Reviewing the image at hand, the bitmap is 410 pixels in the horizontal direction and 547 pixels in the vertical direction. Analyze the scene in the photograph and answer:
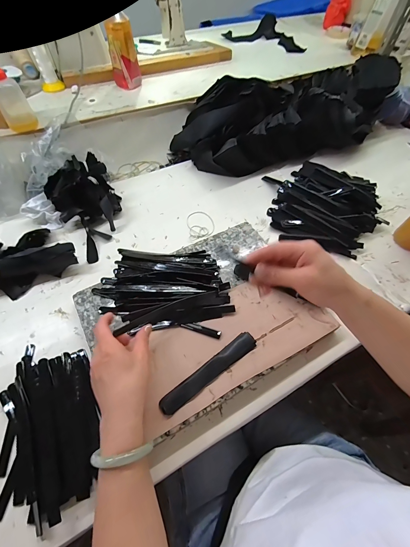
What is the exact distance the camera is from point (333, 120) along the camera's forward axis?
2.183 ft

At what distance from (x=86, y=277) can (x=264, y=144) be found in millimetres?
527

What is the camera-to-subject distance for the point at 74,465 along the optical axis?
34.0 cm

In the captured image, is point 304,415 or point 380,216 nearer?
point 304,415

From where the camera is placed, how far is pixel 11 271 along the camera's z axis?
478 millimetres

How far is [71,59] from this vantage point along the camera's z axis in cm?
73.7

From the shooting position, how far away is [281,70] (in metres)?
0.84

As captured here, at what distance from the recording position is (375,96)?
2.273 feet

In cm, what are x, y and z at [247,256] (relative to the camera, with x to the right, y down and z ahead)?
(5.1, -2.0, 31.3)

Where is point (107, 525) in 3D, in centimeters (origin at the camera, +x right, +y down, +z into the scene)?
(-9.9, 25.6, 26.5)

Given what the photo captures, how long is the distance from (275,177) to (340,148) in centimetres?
23.2

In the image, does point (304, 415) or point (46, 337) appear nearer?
point (46, 337)

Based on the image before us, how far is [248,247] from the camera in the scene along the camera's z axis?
533mm

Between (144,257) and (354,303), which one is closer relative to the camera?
(354,303)

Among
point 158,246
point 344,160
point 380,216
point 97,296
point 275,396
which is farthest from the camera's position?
point 344,160

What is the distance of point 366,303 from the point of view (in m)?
0.30

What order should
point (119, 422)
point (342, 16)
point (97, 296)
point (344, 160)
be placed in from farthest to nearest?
point (342, 16) > point (344, 160) > point (97, 296) > point (119, 422)

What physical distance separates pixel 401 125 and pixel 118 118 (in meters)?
0.88

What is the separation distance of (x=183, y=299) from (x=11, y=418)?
0.979ft

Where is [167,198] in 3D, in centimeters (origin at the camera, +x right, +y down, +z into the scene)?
(-9.2, -18.4, 64.0)

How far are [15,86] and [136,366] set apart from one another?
658 mm

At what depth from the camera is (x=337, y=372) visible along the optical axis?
1079mm

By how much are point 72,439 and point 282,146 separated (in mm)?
753
